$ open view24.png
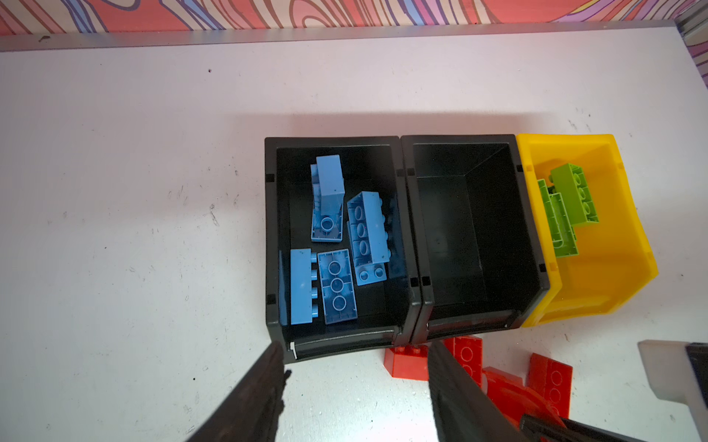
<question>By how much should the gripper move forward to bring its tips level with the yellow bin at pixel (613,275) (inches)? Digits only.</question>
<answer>6.1</answer>
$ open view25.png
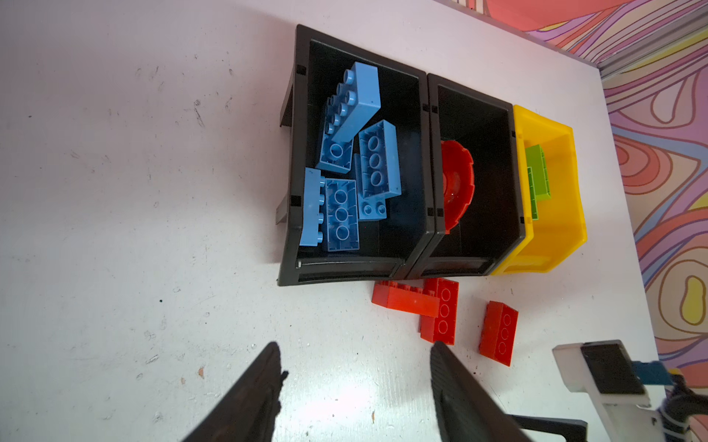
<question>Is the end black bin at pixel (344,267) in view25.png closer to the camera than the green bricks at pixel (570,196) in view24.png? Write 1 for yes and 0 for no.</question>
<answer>1</answer>
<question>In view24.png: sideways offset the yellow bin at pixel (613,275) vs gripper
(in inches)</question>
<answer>right by 11.3</answer>
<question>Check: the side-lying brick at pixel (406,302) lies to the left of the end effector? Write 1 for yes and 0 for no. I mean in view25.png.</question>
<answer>0</answer>
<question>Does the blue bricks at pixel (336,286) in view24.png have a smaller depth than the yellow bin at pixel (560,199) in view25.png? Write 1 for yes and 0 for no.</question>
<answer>1</answer>
